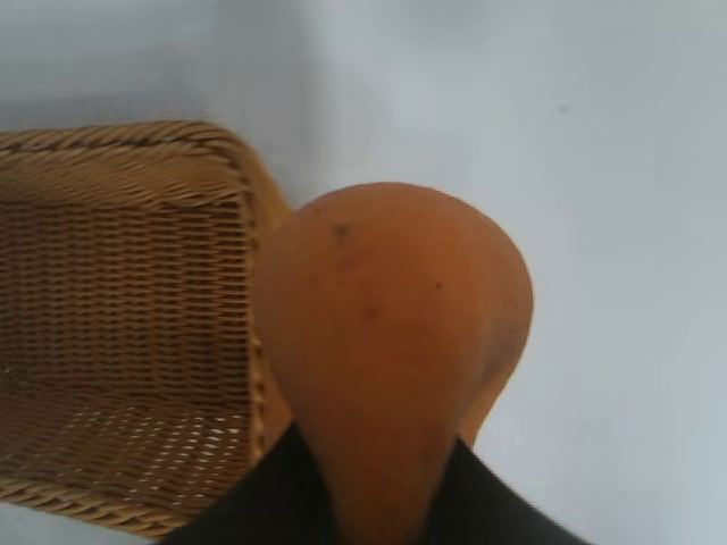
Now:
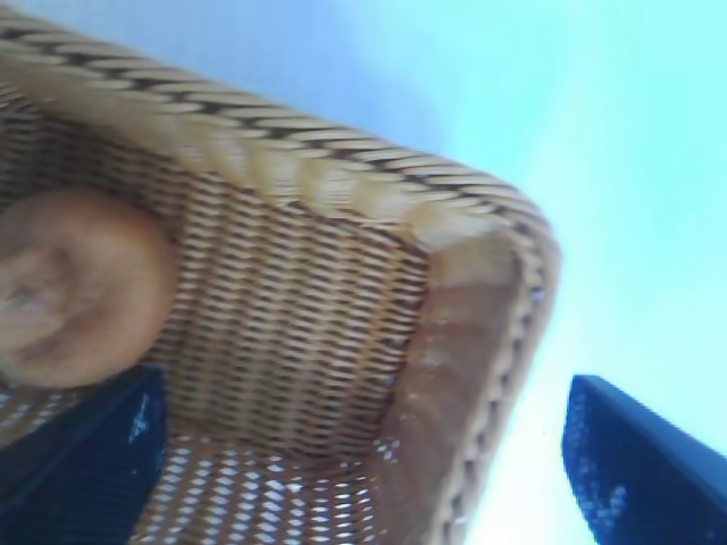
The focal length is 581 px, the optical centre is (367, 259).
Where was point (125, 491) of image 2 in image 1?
on the gripper
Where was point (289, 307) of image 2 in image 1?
[194, 280]
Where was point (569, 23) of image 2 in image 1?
out of view
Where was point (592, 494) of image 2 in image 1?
on the gripper
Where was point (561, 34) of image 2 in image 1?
out of view
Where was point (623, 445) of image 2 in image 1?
on the gripper
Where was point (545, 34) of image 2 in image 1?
out of view
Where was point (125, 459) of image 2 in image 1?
on the gripper
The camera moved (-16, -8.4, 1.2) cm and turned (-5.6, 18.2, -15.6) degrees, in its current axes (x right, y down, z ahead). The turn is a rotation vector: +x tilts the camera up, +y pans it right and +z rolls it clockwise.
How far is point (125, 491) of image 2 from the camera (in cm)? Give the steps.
Same point in image 1: it moves with the camera, so can't triangulate
Estimated depth ≈ 10.2 cm
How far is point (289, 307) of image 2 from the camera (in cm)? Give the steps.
Same point in image 1: (194, 280)
Lens distortion: small
Corrected for the turn = (194, 280) rotated by (5.6, -18.2, 15.6) degrees = (-27, 138)
Parallax in x = -27 − 289 = -316 px
Pixels from centre = -27 − 367 = -394 px
Depth = (focal length × move right − pixels from centre × move ahead) / parallax = (581 × (-16) − (-394) × 1.2) / (-316) = (-9296 − (-472.8)) / (-316) = -8823.2 / (-316) = 27.9 cm
